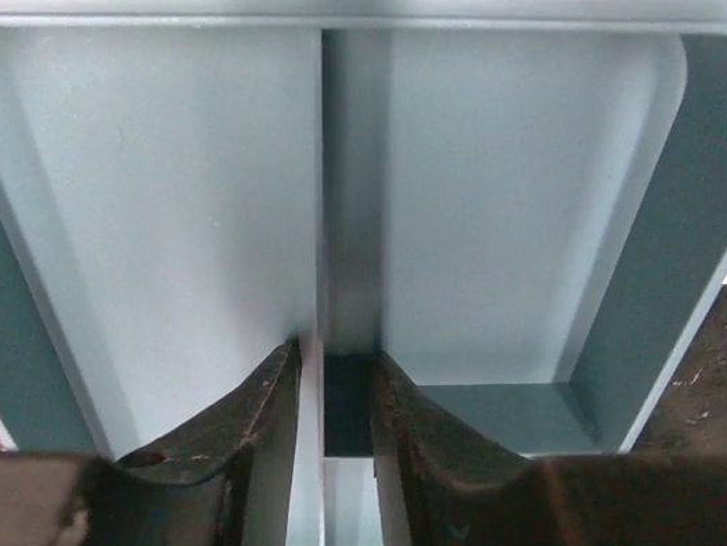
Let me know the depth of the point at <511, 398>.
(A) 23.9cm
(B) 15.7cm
(B) 15.7cm
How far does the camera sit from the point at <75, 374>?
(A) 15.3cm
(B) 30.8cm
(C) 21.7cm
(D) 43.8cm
(A) 15.3cm
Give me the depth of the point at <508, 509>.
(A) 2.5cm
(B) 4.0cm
(B) 4.0cm
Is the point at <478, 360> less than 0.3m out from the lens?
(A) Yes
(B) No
(A) Yes
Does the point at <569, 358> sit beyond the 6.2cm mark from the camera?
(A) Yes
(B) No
(A) Yes
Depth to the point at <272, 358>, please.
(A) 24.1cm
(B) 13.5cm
(B) 13.5cm
